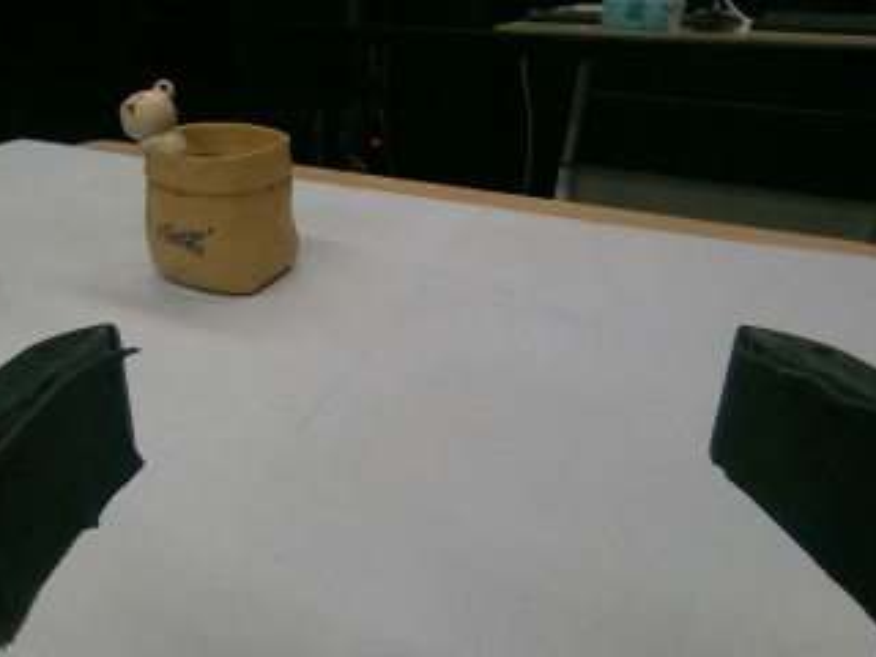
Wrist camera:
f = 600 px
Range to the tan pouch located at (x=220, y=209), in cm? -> 30.0 cm.
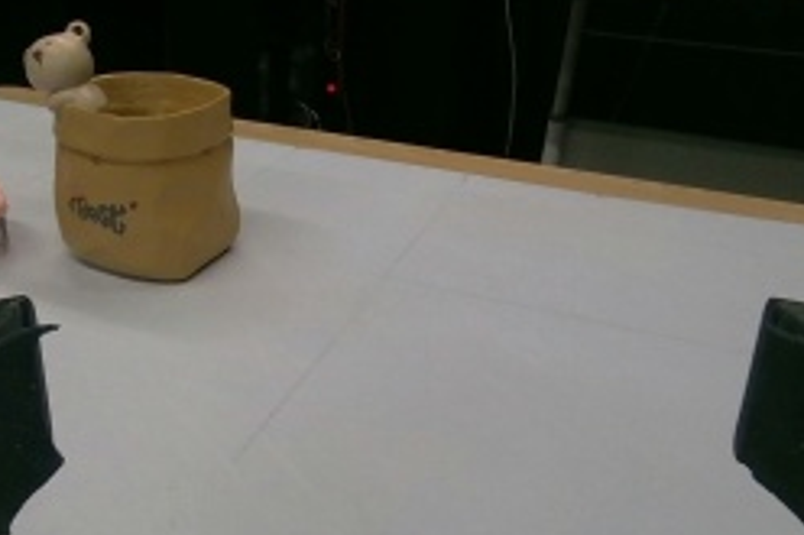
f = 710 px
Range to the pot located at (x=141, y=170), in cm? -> 28.9 cm.
